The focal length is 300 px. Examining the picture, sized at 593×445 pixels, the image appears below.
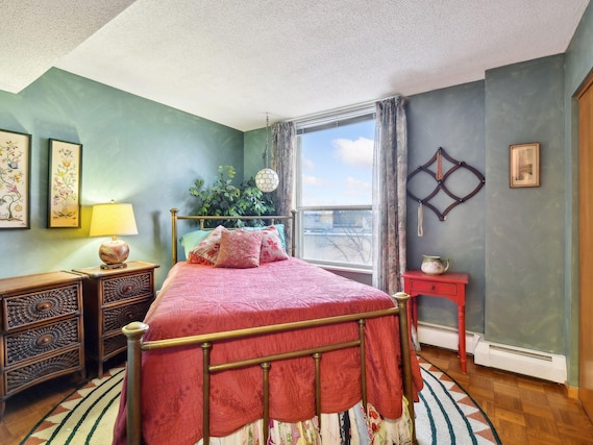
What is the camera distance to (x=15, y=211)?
2304 mm

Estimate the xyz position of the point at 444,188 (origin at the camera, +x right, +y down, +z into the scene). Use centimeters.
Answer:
(152, -35, 302)

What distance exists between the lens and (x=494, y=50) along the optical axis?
7.67 ft

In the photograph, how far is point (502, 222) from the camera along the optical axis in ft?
8.48

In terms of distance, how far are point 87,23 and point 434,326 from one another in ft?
11.9

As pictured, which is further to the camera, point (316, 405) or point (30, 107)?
point (30, 107)

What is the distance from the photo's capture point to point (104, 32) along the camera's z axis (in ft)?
6.86

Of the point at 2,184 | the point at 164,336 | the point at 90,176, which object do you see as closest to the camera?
the point at 164,336

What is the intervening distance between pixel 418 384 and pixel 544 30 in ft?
8.35

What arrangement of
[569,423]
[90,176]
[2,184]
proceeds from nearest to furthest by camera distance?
[569,423], [2,184], [90,176]

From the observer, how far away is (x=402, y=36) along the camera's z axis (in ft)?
7.08

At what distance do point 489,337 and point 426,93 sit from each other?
2468mm

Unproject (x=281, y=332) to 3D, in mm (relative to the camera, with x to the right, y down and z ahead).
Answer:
(-71, 541, 1449)

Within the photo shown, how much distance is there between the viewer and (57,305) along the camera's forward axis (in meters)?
2.17

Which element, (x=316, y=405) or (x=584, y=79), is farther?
(x=584, y=79)

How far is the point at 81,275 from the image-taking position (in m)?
2.34

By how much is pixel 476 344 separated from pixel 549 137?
74.2 inches

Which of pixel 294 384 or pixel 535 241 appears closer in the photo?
pixel 294 384

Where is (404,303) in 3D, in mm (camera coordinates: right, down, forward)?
(602, 451, 1634)

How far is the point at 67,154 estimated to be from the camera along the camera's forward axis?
2593mm

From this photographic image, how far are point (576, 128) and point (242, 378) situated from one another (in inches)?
109

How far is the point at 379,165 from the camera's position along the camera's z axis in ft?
10.8

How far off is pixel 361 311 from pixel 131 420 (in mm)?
1134
